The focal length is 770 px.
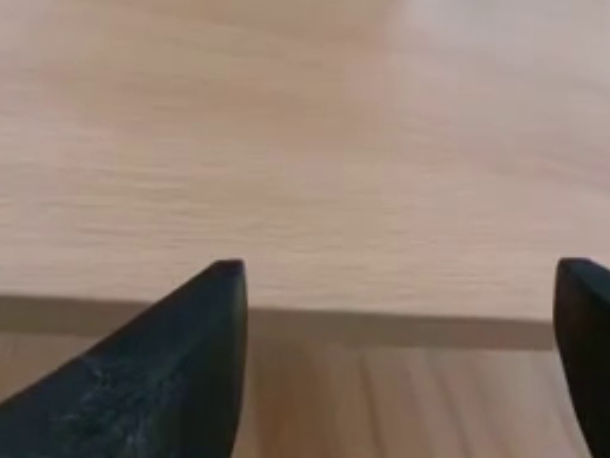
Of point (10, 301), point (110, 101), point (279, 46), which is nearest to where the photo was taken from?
point (10, 301)

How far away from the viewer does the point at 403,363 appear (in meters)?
0.35

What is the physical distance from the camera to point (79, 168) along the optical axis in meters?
0.17

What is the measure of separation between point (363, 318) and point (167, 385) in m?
0.10

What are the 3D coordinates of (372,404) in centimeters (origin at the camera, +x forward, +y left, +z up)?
(33.2, -2.9, -7.3)

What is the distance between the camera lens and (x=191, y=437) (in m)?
0.08

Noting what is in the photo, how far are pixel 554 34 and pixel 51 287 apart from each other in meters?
0.23

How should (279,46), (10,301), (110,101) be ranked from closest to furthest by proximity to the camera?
(10,301) → (110,101) → (279,46)

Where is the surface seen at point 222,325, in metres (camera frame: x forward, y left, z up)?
(0.088, 0.009, -0.011)

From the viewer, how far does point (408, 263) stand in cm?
18.1

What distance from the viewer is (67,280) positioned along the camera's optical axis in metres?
0.15

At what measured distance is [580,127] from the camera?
0.828ft

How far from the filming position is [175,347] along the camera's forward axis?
7.8 cm

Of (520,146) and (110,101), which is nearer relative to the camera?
(110,101)

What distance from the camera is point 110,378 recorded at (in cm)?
7.2

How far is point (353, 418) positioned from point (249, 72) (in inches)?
6.53

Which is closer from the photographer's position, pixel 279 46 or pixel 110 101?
pixel 110 101

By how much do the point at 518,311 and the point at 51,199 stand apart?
0.11 meters

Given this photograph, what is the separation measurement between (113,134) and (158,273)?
4.2 cm

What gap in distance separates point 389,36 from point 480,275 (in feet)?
0.34

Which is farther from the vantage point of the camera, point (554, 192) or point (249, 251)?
point (554, 192)

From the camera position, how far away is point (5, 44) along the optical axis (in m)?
0.19

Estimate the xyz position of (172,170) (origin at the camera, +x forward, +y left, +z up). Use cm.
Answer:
(17.8, 3.0, 1.4)
